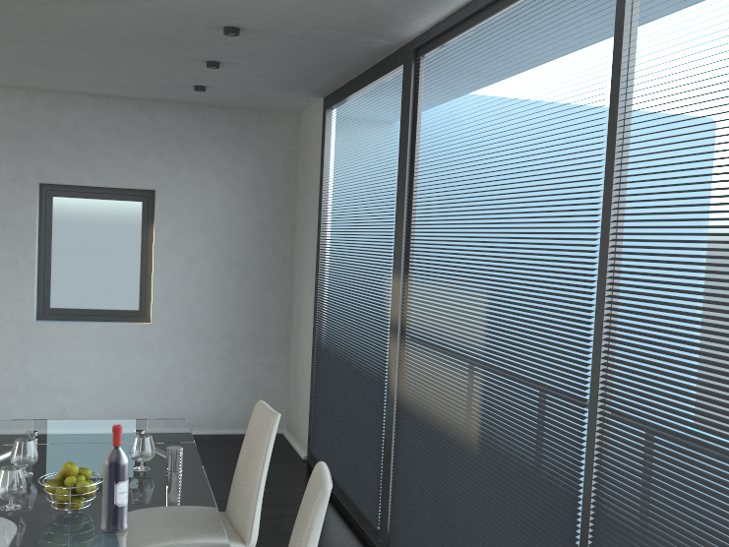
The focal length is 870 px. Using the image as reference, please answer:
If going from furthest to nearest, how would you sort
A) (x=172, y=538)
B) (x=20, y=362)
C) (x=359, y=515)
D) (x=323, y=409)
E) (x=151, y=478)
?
(x=20, y=362) → (x=323, y=409) → (x=359, y=515) → (x=151, y=478) → (x=172, y=538)

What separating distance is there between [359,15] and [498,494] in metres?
2.24

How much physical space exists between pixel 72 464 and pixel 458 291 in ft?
5.84

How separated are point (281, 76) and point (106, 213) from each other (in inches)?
90.3

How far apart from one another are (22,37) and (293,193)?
2.85m

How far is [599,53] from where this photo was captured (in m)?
2.77

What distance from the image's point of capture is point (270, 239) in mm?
7300

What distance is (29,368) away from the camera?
6.83 metres

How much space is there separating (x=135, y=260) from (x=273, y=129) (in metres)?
1.57

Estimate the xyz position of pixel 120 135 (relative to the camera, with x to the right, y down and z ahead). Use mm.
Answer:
(-1935, -1094, 6938)

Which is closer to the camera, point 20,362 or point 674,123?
point 674,123

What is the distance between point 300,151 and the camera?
23.7 ft

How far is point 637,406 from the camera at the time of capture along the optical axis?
7.96 ft

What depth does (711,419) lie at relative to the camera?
6.98ft

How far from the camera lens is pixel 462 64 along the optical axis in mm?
3881

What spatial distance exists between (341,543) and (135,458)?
5.89 feet

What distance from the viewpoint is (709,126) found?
2.19 metres

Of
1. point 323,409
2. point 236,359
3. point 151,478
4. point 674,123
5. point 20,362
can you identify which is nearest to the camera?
point 674,123

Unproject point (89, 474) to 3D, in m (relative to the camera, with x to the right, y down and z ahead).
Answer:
(-0.91, 0.66, 2.85)

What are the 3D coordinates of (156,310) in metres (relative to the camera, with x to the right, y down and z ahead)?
(-1.69, 0.30, 7.08)

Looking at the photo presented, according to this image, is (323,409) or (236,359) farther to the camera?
(236,359)

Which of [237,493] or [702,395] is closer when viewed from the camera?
[702,395]

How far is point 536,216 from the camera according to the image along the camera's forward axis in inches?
121
